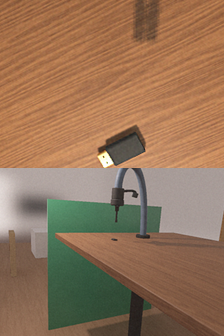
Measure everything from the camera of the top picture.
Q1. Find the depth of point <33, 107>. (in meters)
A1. 0.246 m

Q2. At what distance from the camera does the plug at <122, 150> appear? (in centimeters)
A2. 23.6 cm

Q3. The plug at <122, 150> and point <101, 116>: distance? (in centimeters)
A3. 3.9 cm

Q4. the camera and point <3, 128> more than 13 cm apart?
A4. yes

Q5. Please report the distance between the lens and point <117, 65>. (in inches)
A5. 9.3 in

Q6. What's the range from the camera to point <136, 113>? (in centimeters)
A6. 24.0 cm

